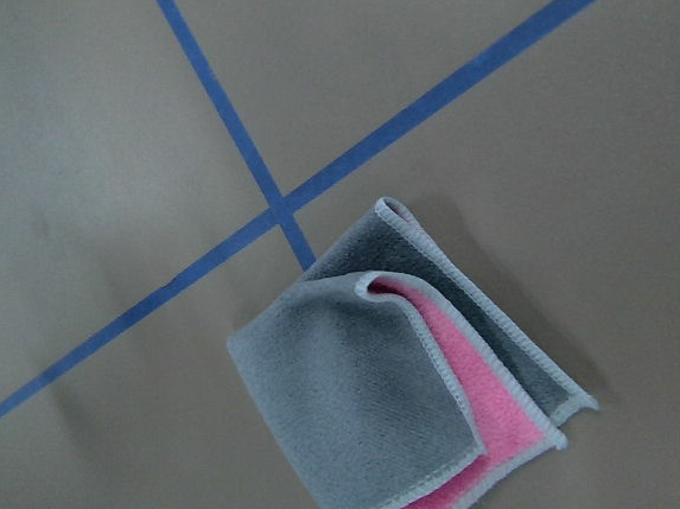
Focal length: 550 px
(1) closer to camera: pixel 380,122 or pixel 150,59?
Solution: pixel 380,122
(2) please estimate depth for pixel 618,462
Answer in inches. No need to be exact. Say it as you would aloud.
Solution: nine inches
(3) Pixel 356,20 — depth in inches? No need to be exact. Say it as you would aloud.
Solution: ten inches
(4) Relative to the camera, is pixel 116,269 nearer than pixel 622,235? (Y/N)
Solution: N
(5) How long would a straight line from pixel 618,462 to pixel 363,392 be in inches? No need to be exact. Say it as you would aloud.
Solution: four inches
